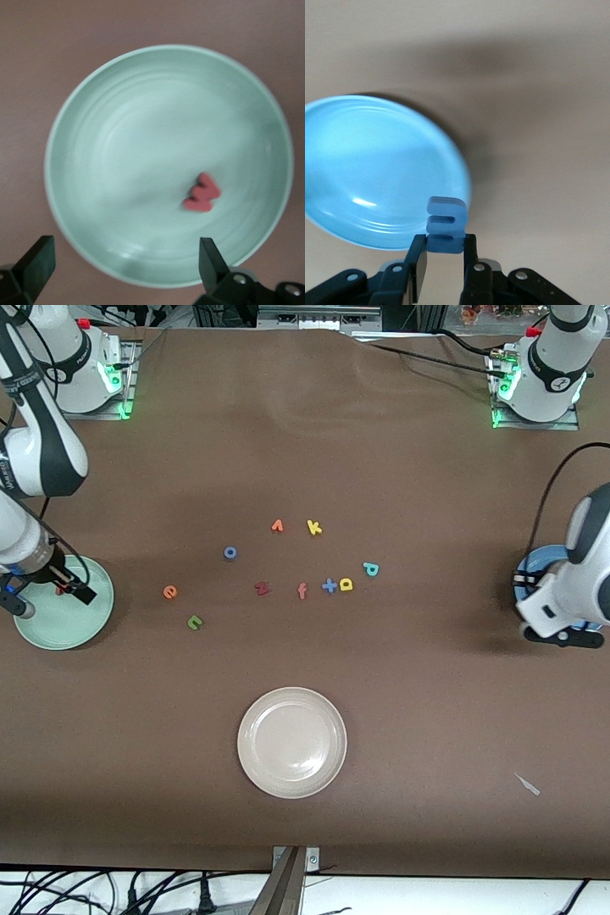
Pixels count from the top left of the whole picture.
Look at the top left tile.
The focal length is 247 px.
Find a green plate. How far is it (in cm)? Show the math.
Pixel: (131, 147)
Edges: (55, 218), (281, 112)
Span in pixels = √((281 − 55)² + (218 − 112)²) = 250 px
Actual span ≈ 19.9 cm
Depth = focal length × actual span ÷ span in pixels = 247 × 19.9 ÷ 250 = 19.7 cm
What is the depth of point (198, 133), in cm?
21.4
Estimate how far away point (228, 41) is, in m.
0.21
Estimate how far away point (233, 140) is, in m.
0.21
